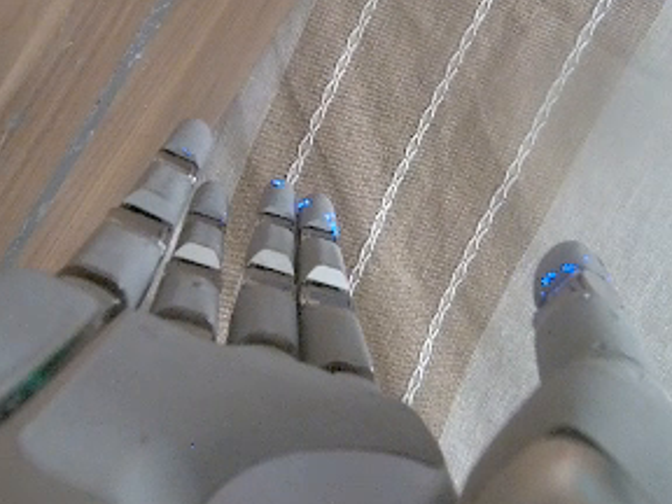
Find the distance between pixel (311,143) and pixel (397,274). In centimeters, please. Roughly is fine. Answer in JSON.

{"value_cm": 16}

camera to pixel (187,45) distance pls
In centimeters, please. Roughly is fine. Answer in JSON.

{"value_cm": 35}

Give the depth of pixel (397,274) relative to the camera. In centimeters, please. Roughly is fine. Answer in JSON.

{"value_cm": 58}

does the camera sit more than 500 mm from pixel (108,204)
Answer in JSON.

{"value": false}

